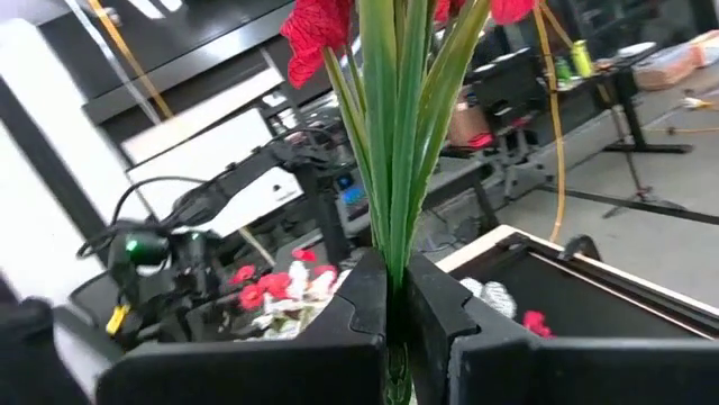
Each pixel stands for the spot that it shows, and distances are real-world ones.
The distance separating point (533, 280) and point (119, 115) is roughly 3.67 meters.
Looking through the camera, point (458, 306) is about 0.07 meters away.
The depth of point (119, 115) is 3.20 meters.
